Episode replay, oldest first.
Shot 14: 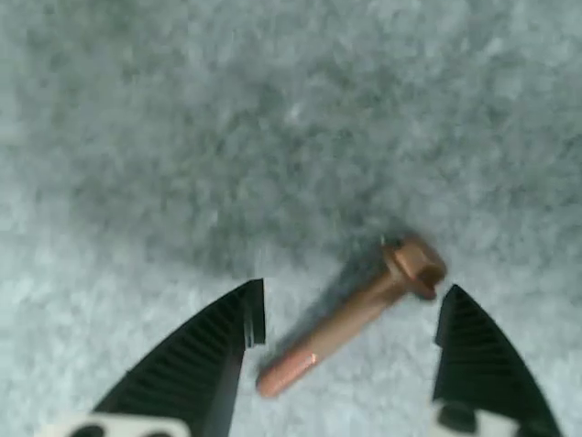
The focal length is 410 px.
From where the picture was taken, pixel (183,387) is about 9 cm away.
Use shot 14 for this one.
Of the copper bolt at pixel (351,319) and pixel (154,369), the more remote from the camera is the copper bolt at pixel (351,319).
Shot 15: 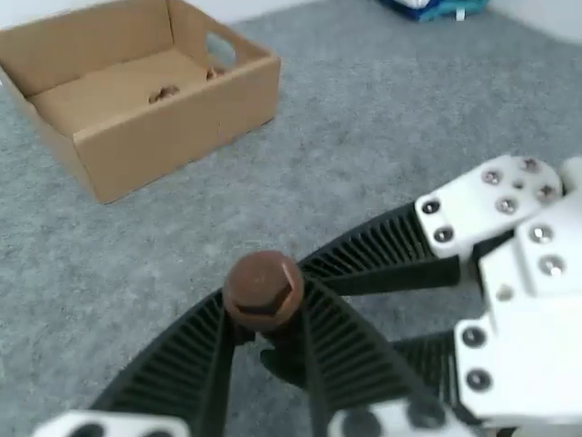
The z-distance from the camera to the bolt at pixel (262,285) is 11 cm.
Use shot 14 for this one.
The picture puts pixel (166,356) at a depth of 9 cm.
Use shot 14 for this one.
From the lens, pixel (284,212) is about 13 cm away.
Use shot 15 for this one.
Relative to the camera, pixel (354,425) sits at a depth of 7 cm.
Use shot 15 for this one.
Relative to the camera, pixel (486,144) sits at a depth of 38 cm.
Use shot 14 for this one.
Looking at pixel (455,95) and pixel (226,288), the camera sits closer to pixel (455,95).
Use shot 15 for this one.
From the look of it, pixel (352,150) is 37 cm from the camera.
